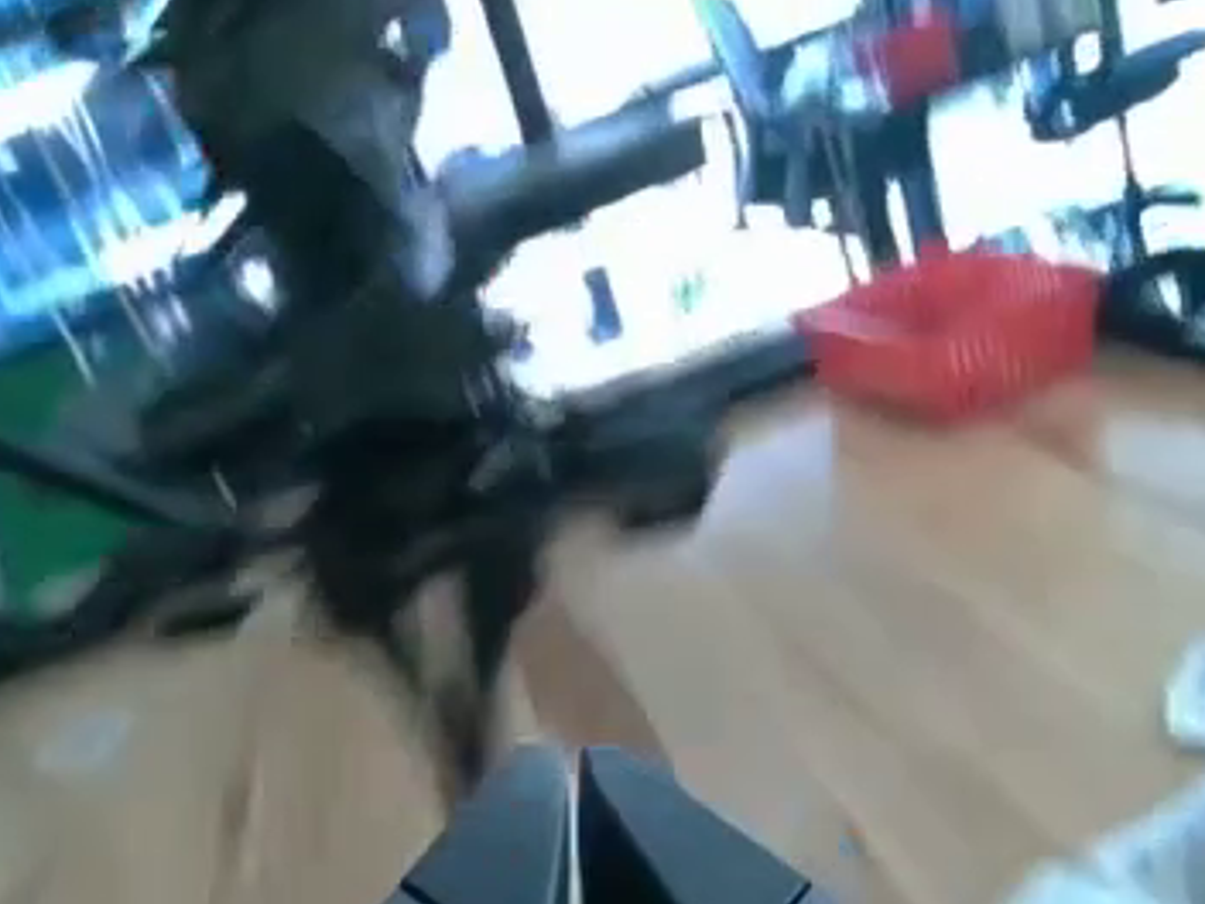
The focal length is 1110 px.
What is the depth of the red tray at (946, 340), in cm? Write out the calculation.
Physical size ≈ 15.4 cm
Opposite edges: (815, 372), (1096, 296)
Size in the image = sqrt((1096 - 815)^2 + (372 - 296)^2) = 291 px
Distance from the camera = focal length * physical size / size in the image = 1110 * 15.4 / 291 = 58.7 cm
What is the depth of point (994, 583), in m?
0.44
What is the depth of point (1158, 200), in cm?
306.5
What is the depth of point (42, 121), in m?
3.08
